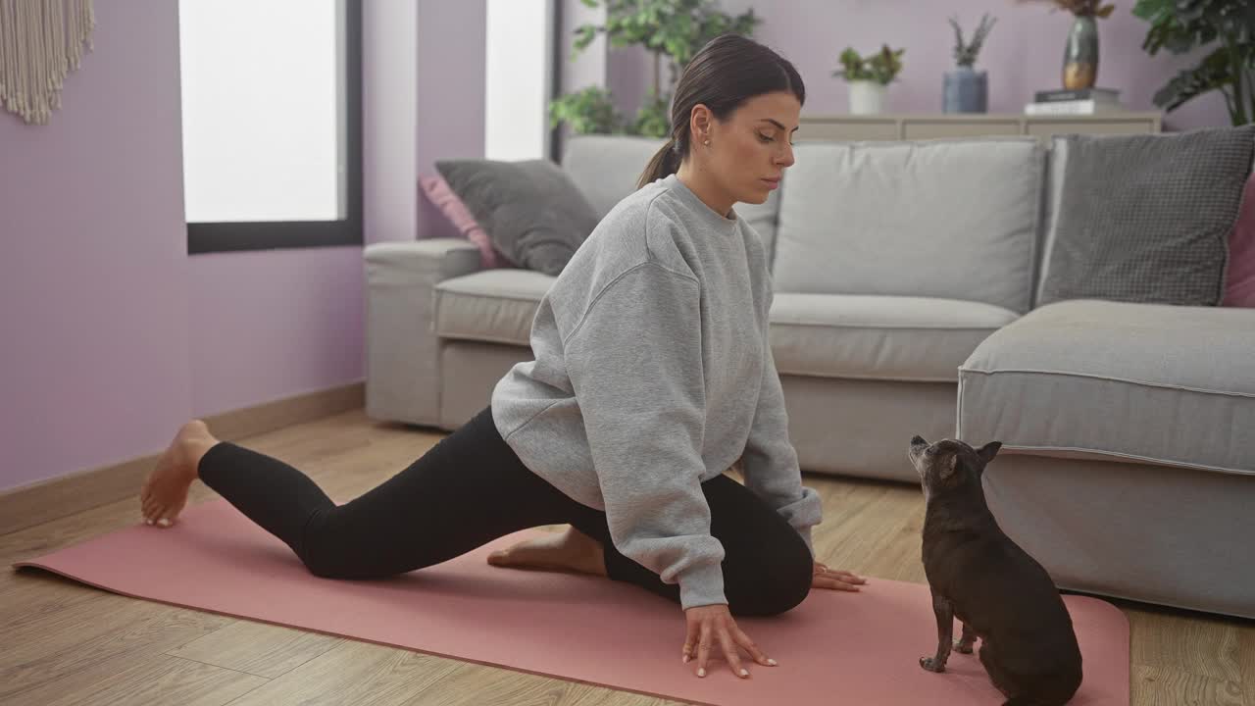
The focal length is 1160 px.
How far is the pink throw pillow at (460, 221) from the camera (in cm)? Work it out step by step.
Edges: (423, 175), (498, 267)
Actual size ≈ 37.4 cm
Size in the image = √((498 - 423)² + (267 - 175)²) = 119 px
Distance from the camera = focal length · actual size / size in the image = 1160 · 37.4 / 119 = 364.6 cm
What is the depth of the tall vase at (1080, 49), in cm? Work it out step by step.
Edges: (1085, 16), (1078, 90)
Actual size ≈ 30.0 cm
Size in the image = √((1085 - 1078)² + (90 - 16)²) = 74 px
Distance from the camera = focal length · actual size / size in the image = 1160 · 30.0 / 74 = 470.3 cm
